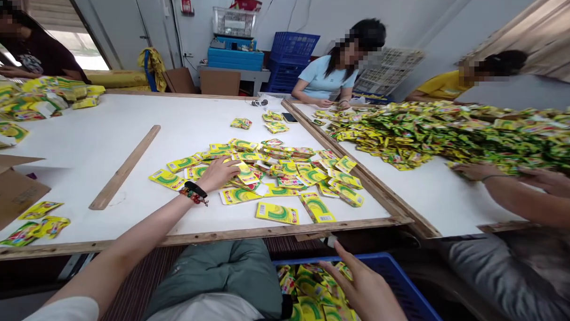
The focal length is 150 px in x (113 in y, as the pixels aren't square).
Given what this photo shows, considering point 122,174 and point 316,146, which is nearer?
point 122,174

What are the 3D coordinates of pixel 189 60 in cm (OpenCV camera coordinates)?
(-147.6, -213.6, 197.6)

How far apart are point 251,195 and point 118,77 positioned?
223.2 cm

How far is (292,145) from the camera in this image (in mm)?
758

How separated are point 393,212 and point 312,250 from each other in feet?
2.217

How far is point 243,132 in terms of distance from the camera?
72.4cm

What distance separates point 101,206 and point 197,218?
254 millimetres

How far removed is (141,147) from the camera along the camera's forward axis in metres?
0.418

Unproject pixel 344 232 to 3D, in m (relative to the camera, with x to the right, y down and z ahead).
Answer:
(0.353, 0.623, 1.144)

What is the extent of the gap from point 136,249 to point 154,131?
589 mm

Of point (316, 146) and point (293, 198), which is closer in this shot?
point (293, 198)

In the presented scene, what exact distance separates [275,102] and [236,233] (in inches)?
44.44

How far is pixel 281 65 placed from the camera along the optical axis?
2.160 metres

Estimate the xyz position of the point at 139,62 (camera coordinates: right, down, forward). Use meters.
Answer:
(-1.408, -1.306, 1.072)

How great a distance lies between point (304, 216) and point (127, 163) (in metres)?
0.594

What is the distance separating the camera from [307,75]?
1202mm

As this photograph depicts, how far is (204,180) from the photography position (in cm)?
31.3

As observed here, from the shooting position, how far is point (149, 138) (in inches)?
18.52

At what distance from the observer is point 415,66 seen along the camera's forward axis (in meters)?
3.098

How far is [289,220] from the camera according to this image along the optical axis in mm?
416

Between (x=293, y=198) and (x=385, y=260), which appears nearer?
(x=293, y=198)
